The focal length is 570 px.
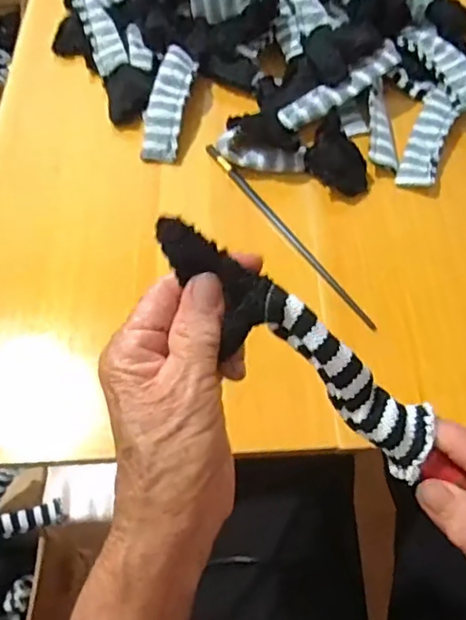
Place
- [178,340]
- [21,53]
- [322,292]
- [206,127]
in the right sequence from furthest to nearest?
[21,53] > [206,127] > [322,292] > [178,340]

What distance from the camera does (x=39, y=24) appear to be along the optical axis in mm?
660

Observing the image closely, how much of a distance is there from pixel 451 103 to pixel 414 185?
0.337ft

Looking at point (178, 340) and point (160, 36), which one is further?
point (160, 36)

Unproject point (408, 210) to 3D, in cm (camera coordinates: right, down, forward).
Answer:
(15.4, -8.7, 49.8)

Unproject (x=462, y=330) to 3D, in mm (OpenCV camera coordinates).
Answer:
(176, 16, 430)

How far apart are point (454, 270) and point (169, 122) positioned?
291 mm

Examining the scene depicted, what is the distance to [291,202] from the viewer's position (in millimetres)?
512

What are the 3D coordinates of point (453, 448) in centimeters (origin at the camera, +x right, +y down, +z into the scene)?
(10.3, 6.5, 26.2)

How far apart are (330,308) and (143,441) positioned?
247mm

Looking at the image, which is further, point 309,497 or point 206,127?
point 206,127

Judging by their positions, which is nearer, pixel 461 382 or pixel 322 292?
pixel 461 382

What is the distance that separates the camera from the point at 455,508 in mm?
261

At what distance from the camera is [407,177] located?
20.05 inches

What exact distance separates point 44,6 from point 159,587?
0.659m

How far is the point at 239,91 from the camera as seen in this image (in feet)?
1.932

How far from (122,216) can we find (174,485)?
0.323 m

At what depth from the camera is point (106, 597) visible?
0.243 m

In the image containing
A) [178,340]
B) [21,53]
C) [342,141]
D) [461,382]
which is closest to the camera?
[178,340]

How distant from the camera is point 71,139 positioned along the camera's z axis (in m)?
0.566

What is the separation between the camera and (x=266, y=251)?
1.595ft

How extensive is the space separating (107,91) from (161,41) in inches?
2.90

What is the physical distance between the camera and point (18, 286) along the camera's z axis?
1.569 feet
